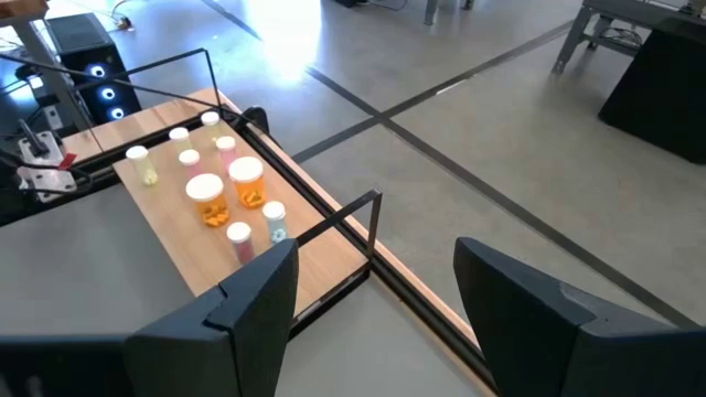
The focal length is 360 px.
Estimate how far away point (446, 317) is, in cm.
44.4
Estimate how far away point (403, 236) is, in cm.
157.6
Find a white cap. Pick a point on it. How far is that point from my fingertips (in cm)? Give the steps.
Where the fingertips would meet: pixel (382, 259), depth ≈ 10.9 cm
White cap: pixel (204, 186), depth ≈ 45.8 cm
Ahead = object depth - fingertip depth = 45.8 - 10.9 = 34.9 cm
Right of the fingertips ≈ -19.3 cm
Down from the fingertips ≈ -3.3 cm
Straight-line distance = √(ahead² + right² + down²) = √(34.9² + (-19.3)² + (-3.3)²) = 40.0 cm
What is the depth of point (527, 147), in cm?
203.3
